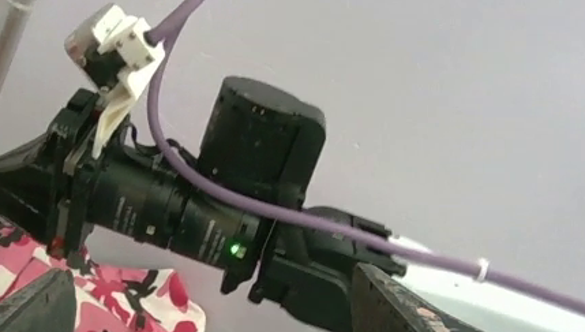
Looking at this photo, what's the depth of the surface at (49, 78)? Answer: 84.1 centimetres
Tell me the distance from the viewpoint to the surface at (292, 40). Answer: 74.8 centimetres
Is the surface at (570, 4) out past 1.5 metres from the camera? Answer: nope
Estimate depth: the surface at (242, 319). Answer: 82.7 centimetres
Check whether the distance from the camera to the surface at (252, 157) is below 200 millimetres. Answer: nope
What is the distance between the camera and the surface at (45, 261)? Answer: 66.6 centimetres
